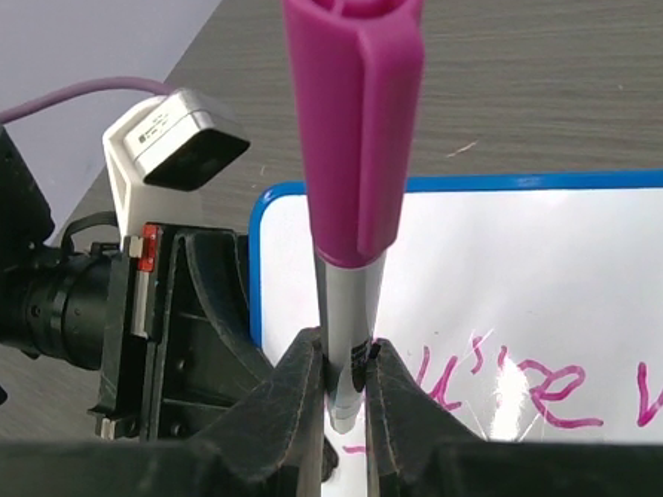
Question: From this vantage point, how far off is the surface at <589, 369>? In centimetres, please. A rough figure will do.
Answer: The camera sees the surface at <589, 369> at a depth of 20 centimetres.

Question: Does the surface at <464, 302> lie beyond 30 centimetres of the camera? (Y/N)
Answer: N

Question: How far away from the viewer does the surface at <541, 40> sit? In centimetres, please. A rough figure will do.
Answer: Along the camera's viewing axis, the surface at <541, 40> is 45 centimetres out.

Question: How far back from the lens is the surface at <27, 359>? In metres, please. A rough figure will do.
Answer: The z-distance from the camera to the surface at <27, 359> is 0.55 metres.

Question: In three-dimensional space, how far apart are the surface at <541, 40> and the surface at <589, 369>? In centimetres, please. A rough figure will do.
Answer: Taking depth into account, the surface at <541, 40> and the surface at <589, 369> are 33 centimetres apart.

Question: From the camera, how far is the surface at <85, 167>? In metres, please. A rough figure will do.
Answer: The surface at <85, 167> is at a depth of 0.71 metres.

